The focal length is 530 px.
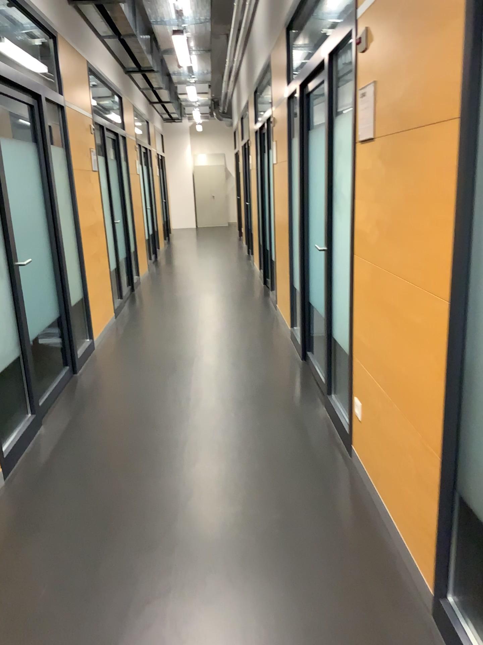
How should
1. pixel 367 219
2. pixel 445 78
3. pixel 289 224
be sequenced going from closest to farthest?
1. pixel 445 78
2. pixel 367 219
3. pixel 289 224

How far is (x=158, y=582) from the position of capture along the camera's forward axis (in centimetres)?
199

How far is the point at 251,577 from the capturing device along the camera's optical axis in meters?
2.00

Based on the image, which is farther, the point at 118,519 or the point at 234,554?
the point at 118,519

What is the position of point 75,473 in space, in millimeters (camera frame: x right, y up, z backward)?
(-856, -820, -2770)

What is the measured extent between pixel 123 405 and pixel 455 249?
267 cm

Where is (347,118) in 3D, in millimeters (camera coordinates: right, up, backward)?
(526, 970, -2633)

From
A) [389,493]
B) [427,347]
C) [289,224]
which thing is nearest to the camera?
[427,347]

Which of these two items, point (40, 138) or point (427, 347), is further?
point (40, 138)

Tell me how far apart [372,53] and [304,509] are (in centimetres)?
192

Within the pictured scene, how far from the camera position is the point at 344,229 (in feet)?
9.10

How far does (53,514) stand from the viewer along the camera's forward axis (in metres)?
2.43

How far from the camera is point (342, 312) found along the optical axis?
111 inches

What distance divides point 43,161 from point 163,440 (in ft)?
7.33

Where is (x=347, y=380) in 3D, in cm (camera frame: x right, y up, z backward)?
(56, -34, -280)

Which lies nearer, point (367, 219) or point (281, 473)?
point (367, 219)

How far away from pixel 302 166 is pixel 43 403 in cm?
244

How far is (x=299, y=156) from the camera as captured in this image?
156 inches

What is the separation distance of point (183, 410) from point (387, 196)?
6.72 ft

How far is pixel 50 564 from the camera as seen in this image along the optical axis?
210 centimetres

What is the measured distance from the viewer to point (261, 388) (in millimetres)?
3811

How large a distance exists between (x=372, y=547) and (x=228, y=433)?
1205mm

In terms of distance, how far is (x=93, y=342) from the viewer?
191 inches
